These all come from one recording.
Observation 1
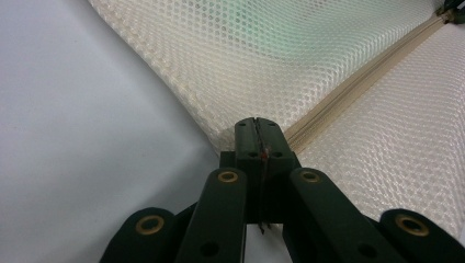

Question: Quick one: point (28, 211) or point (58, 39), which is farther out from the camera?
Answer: point (58, 39)

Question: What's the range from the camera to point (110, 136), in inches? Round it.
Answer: 4

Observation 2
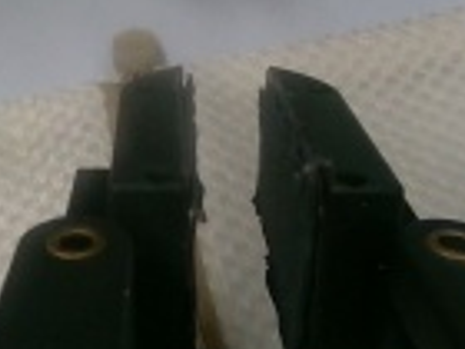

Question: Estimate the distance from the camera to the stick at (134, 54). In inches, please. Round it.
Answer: 7

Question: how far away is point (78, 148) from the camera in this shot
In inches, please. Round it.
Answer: 6

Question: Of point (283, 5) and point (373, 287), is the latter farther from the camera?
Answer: no

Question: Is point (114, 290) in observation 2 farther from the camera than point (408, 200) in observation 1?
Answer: no

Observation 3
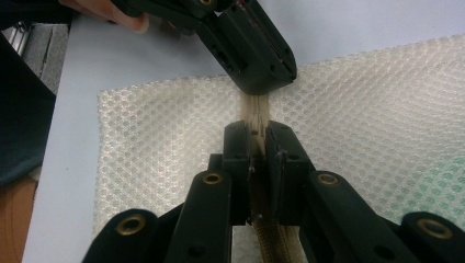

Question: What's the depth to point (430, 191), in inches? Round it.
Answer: 4

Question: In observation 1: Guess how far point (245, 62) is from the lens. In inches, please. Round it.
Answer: 5

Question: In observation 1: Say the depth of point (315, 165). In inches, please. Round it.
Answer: 4

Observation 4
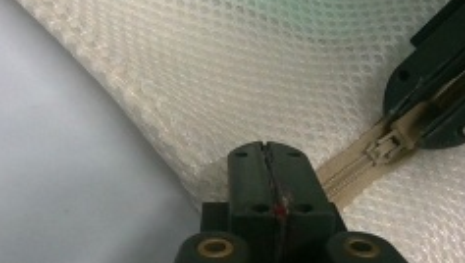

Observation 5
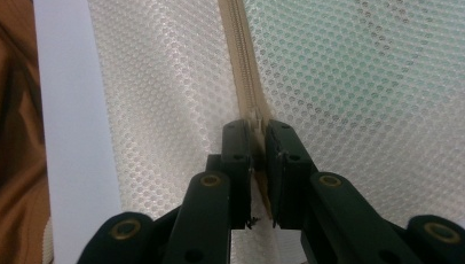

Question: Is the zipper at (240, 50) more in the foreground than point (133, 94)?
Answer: yes

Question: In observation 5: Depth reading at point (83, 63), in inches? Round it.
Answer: 6

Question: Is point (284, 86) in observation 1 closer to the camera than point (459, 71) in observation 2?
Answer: yes

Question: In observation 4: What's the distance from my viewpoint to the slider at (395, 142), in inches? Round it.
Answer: 5

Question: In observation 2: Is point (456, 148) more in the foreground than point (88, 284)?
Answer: no

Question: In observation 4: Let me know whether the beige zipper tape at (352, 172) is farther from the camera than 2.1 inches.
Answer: yes

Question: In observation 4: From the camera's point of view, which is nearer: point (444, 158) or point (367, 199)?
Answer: point (367, 199)

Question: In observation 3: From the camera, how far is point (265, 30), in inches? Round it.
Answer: 4

